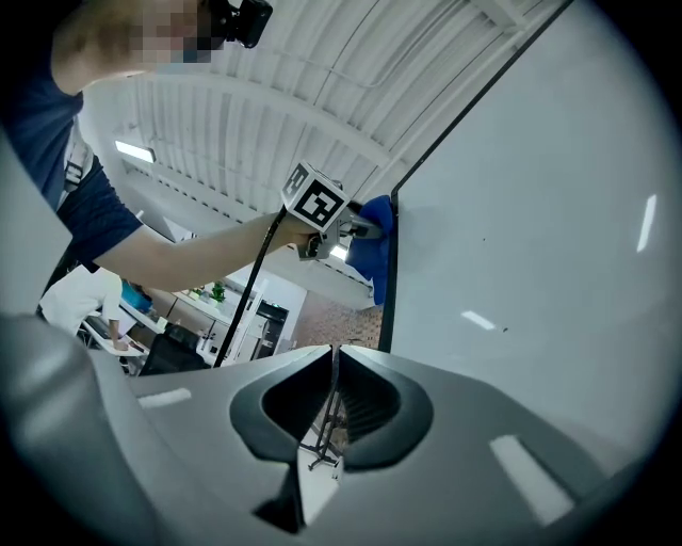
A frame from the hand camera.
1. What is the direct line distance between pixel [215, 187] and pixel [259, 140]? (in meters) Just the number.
1.20
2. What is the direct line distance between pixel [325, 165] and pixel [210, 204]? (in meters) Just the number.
2.15
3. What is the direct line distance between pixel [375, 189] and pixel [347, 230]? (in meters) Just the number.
1.37
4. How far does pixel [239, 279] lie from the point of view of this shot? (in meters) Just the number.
1.65
